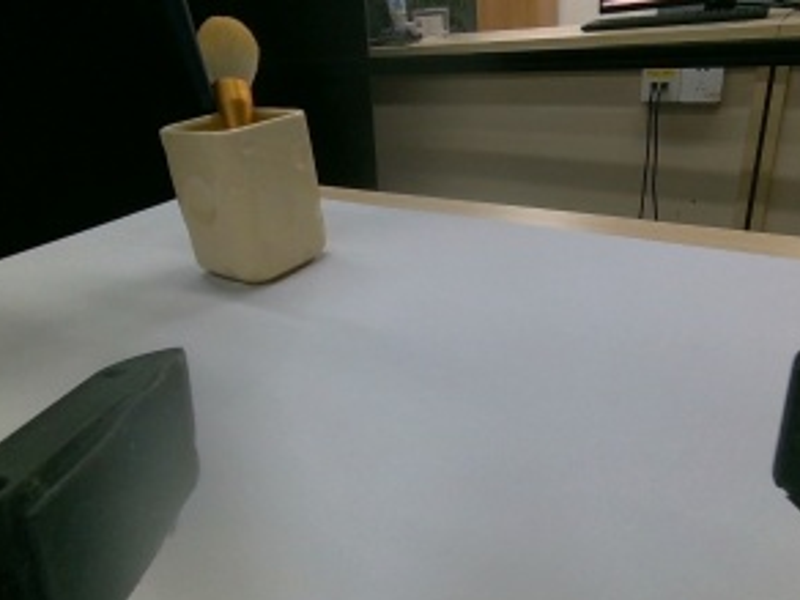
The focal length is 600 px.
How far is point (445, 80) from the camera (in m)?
1.610
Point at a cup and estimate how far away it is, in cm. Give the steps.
Pixel: (242, 171)
Edge pixels: (233, 130), (263, 281)
Size in the image = sqrt((263 - 233)**2 + (281 - 130)**2) = 154 px
True size ~ 10.3 cm
Depth = focal length * true size / size in the image = 600 * 10.3 / 154 = 40.1 cm
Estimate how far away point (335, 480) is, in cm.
24.1
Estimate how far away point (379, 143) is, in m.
1.800
